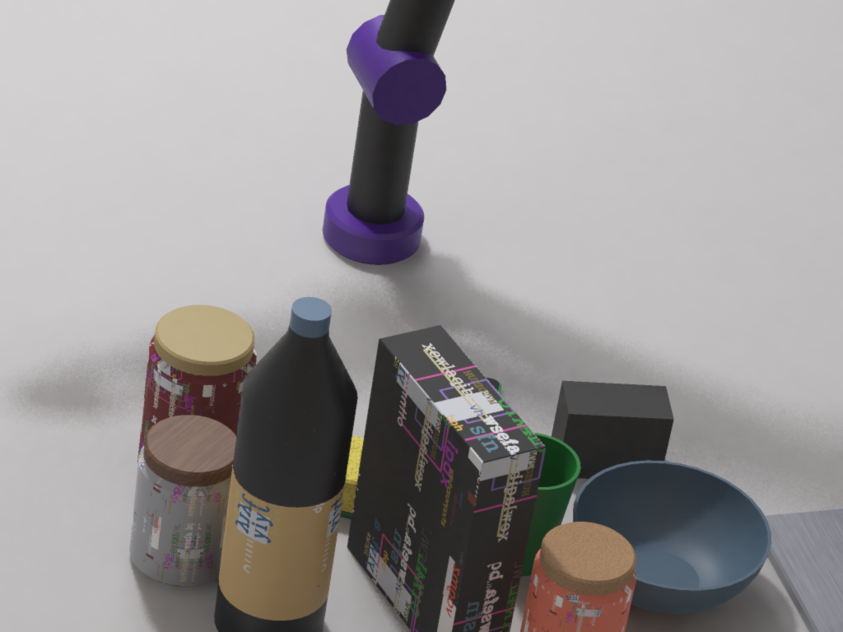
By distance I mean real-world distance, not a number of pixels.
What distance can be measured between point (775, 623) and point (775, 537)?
0.10 meters

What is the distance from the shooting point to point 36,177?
10.067 feet

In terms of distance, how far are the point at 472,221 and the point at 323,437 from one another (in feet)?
2.28

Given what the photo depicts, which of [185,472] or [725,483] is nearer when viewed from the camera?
[185,472]

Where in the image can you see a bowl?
(679, 532)

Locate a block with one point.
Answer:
[612, 423]

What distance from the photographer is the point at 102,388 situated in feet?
9.25

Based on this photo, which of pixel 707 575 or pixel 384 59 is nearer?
pixel 707 575

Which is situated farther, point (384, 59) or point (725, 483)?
point (384, 59)

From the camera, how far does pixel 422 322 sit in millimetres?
2961

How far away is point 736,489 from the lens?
107.15 inches

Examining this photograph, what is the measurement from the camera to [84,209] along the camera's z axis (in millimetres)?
3036

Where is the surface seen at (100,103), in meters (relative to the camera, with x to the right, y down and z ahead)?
(-0.315, -0.209, 3.187)

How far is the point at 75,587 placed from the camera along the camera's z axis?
2.60 m

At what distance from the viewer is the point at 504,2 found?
11.314ft

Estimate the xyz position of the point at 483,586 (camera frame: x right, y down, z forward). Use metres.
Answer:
(0.049, 0.211, 2.538)

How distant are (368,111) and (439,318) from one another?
0.20m

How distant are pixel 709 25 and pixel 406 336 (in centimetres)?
100.8

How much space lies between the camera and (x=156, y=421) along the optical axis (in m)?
2.68
